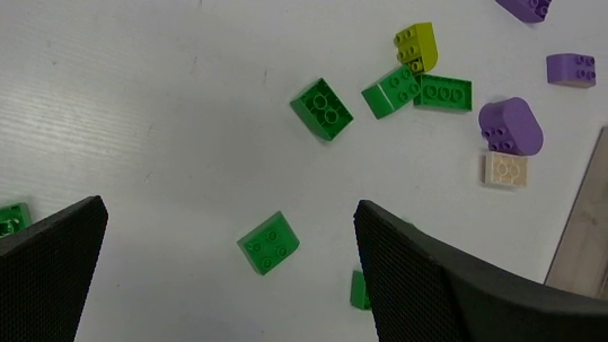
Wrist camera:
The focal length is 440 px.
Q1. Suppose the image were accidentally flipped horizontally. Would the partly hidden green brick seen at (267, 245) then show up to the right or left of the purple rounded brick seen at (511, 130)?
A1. Right

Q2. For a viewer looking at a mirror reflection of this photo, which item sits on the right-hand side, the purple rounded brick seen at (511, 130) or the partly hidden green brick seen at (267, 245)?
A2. The partly hidden green brick

